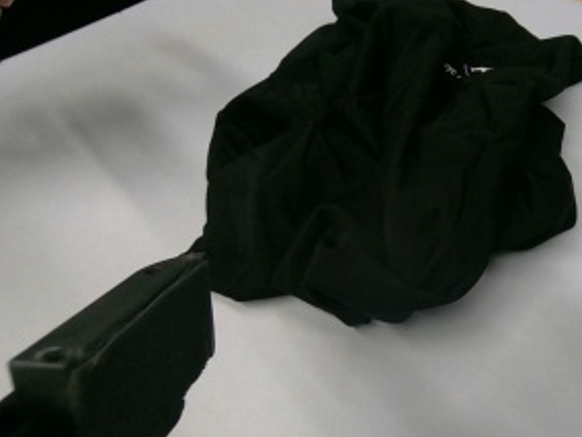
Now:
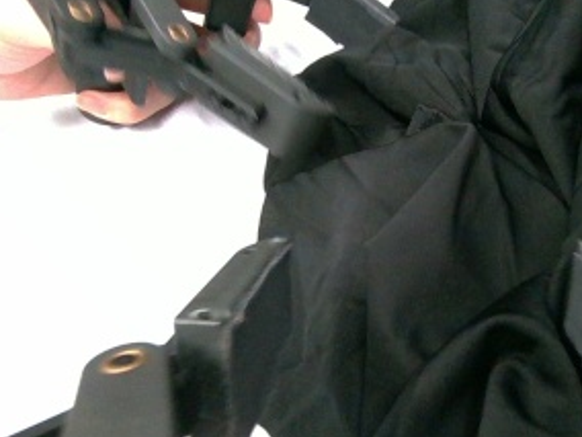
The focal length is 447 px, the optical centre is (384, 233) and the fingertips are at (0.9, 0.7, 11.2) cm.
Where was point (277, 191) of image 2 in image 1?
[216, 175]
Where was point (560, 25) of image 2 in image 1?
[358, 68]
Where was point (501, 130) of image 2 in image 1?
[333, 124]
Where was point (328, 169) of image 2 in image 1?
[244, 157]
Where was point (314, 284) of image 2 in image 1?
[241, 215]
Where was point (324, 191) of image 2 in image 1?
[242, 169]
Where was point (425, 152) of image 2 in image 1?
[288, 139]
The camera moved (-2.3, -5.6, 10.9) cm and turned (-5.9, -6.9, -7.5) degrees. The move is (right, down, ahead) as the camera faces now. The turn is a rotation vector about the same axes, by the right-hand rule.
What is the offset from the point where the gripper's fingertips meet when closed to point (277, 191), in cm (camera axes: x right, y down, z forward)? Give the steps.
In image 1: (216, 175)
Lens distortion: small
Corrected for the turn = (216, 175) rotated by (5.9, 6.9, 7.5) degrees = (284, 113)
Disparity in y = 113 - 191 = -78 px
Pixels from centre = 113 - 233 = -120 px
Depth = (focal length * move down - pixels from centre * move ahead) / disparity = (447 * (-5.6) - (-120) * 10.9) / (-78) = (-2503.2 - (-1308)) / (-78) = -1195.2 / (-78) = 15.3 cm
Right of the camera = (x - centre x) * depth / focal length = (277 - 384) * 15.3 / 447 = -3.7 cm
Down from the camera = (y - centre y) * depth / focal length = (191 - 233) * 15.3 / 447 = -1.4 cm
From the fingertips = (right, down, depth) - fingertips = (-3.7, -1.4, 15.3) - (0.9, 0.7, 11.2) = (-4.6, -2.1, 4.1) cm
Between the fingers? no
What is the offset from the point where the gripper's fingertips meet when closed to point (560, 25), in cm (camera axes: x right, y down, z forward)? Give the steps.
In image 1: (358, 68)
Lens distortion: small
Corrected for the turn = (358, 68) rotated by (5.9, 6.9, 7.5) degrees = (438, 14)
Disparity in x = 438 - 560 = -122 px
Pixels from centre = 438 - 384 = 54 px
Depth = (focal length * move right - pixels from centre * move ahead) / disparity = (447 * (-2.3) - 54 * 10.9) / (-122) = (-1028.1 - 588.6) / (-122) = -1616.7 / (-122) = 13.3 cm
Right of the camera = (x - centre x) * depth / focal length = (560 - 384) * 13.3 / 447 = 5.2 cm
Down from the camera = (y - centre y) * depth / focal length = (25 - 233) * 13.3 / 447 = -6.2 cm
From the fingertips = (right, down, depth) - fingertips = (5.2, -6.2, 13.3) - (0.9, 0.7, 11.2) = (4.3, -6.9, 2.1) cm
Between the fingers? no
